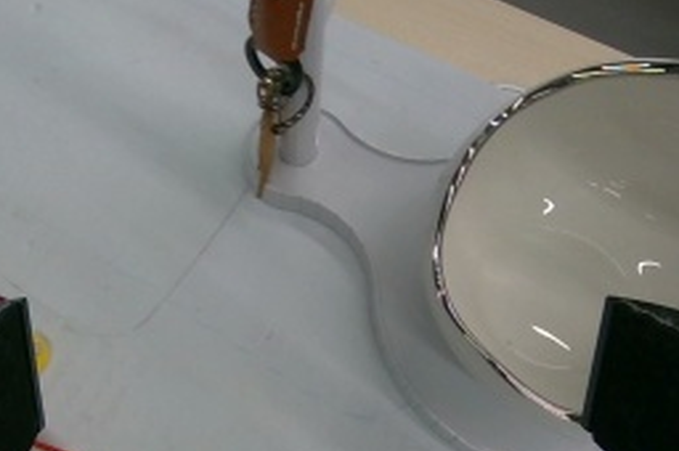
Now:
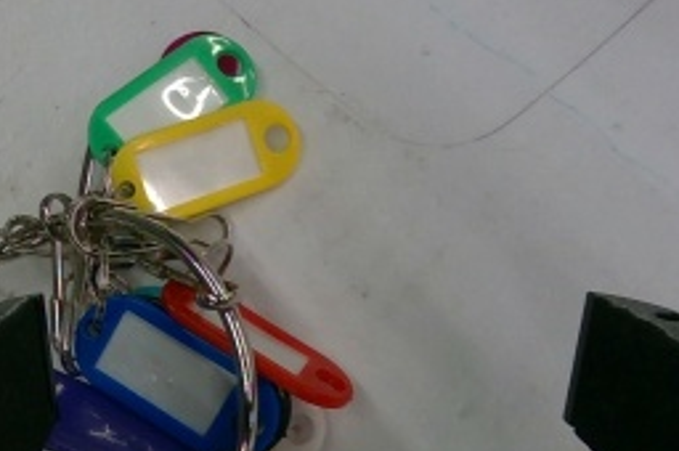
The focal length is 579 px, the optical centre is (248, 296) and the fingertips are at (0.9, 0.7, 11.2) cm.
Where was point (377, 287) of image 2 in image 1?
[95, 413]
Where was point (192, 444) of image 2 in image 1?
out of view
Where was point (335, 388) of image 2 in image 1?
out of view
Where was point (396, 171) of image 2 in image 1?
[98, 352]
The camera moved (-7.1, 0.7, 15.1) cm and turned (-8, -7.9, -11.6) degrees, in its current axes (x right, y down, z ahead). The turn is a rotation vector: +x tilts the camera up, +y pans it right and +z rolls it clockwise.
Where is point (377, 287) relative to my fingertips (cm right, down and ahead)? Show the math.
Match in image 1: (95, 413)
Lens distortion: small
With the camera's turn undone = (95, 413) rotated by (8, 7.9, 11.6) degrees = (168, 305)
Disparity in x = 168 - 377 = -209 px
Pixels from centre = 168 - 248 = -80 px
Depth = (focal length * move right - pixels from centre * move ahead) / disparity = (579 * (-7.1) - (-80) * 15.1) / (-209) = (-4110.9 - (-1208)) / (-209) = -2902.9 / (-209) = 13.9 cm
Right of the camera = (x - centre x) * depth / focal length = (377 - 248) * 13.9 / 579 = 3.1 cm
Down from the camera = (y - centre y) * depth / focal length = (287 - 296) * 13.9 / 579 = -0.2 cm
From the fingertips = (right, down, depth) - fingertips = (3.1, -0.2, 13.9) - (0.9, 0.7, 11.2) = (2.2, -0.9, 2.7) cm
Between the fingers? no
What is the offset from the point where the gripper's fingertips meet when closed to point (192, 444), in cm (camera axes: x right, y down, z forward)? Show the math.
Match in image 1: out of view, so can't triangulate
Depth ~ 11.9 cm
Right of the camera = (x - centre x) * depth / focal length = (192 - 248) * 11.9 / 579 = -1.2 cm
Down from the camera = (y - centre y) * depth / focal length = (444 - 296) * 11.9 / 579 = 3.0 cm
From the fingertips = (right, down, depth) - fingertips = (-1.2, 3.0, 11.9) - (0.9, 0.7, 11.2) = (-2.1, 2.3, 0.7) cm
Between the fingers? no
